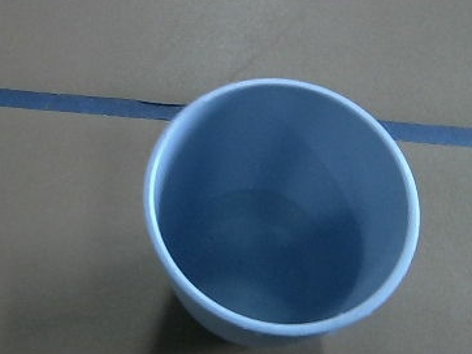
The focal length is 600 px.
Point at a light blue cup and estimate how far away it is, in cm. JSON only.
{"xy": [281, 195], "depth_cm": 25.4}
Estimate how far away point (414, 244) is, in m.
0.17
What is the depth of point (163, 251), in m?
0.17
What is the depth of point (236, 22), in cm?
32.4
